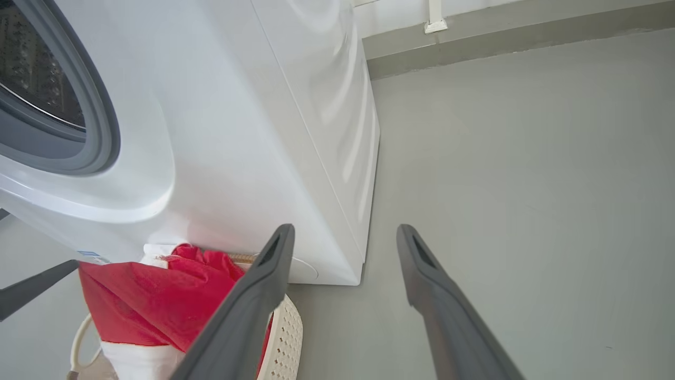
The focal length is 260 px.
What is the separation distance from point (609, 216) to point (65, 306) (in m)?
1.147

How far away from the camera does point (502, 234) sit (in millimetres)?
407

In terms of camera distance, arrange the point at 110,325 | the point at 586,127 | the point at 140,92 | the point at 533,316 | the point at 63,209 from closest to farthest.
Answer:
1. the point at 140,92
2. the point at 110,325
3. the point at 533,316
4. the point at 63,209
5. the point at 586,127

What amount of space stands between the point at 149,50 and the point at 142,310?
0.837 ft

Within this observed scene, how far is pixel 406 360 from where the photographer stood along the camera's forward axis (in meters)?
0.333

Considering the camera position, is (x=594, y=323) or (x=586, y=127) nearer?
(x=594, y=323)

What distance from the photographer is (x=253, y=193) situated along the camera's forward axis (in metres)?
0.261

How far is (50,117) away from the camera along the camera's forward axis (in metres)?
0.330

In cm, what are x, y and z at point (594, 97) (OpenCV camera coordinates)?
(55.5, -19.9, 53.7)

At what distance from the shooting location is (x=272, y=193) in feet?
0.833

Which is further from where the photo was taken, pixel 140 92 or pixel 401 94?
pixel 401 94

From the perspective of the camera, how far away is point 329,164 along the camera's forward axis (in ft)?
1.010

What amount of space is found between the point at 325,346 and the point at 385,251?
0.571 ft

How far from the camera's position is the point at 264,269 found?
7.9cm

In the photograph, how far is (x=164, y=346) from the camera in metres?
0.280

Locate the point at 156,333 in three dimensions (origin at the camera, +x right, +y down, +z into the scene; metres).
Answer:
(-0.194, 0.155, 0.272)

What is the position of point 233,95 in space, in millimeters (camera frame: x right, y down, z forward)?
(-72, -65, 179)

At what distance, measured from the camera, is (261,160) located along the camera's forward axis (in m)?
0.222

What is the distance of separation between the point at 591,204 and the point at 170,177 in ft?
1.933

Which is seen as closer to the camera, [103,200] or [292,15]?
[292,15]

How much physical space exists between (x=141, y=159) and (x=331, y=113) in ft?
0.722

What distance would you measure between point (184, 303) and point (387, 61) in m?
0.852

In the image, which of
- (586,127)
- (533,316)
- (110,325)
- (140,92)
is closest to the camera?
(140,92)
